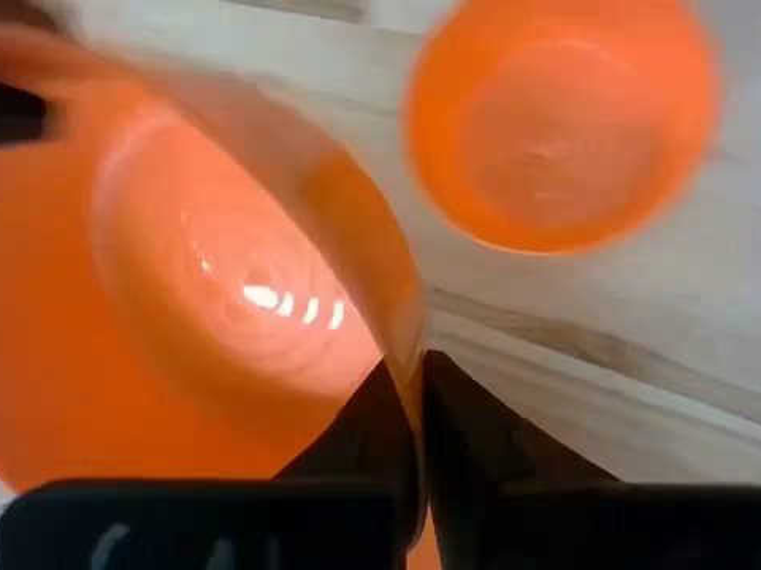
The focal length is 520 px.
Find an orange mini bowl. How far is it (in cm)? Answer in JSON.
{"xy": [563, 102], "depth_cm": 24.8}
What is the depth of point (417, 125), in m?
0.248
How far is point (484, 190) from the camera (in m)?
0.259
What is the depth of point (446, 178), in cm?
25.7
